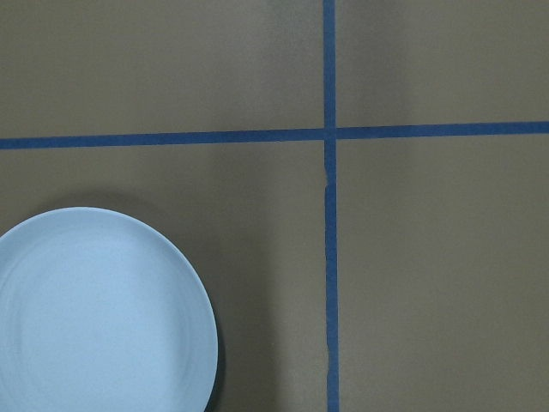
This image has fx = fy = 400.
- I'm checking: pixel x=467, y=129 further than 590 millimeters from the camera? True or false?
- False.
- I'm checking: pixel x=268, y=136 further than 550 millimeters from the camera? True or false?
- False.
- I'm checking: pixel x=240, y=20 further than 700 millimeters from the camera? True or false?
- False.
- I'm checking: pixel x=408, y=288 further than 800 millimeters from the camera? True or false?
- False.
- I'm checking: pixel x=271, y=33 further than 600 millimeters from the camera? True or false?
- False.
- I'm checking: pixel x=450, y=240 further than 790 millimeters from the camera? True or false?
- False.
